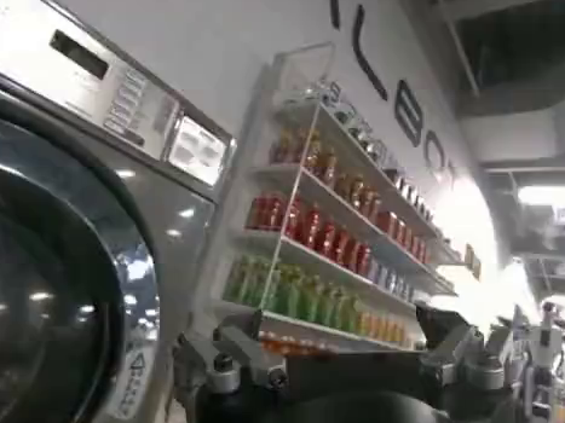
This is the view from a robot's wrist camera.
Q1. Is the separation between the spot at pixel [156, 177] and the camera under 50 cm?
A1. No.

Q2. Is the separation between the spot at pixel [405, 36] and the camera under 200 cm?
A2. No.

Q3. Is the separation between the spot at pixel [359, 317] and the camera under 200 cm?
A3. No.

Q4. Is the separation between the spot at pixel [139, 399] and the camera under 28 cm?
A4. No.

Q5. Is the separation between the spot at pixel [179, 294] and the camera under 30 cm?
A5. No.

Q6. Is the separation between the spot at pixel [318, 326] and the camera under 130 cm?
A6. No.

